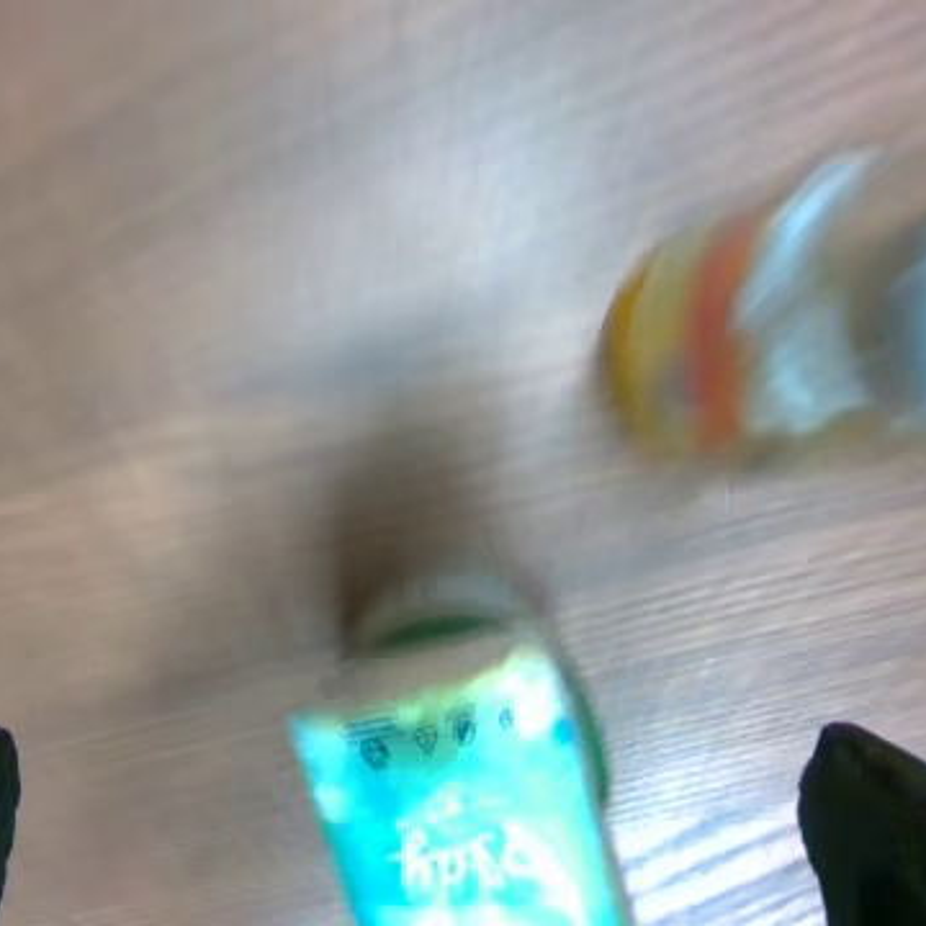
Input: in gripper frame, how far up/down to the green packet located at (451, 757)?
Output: Down 2.0 in
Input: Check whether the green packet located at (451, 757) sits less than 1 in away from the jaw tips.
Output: No
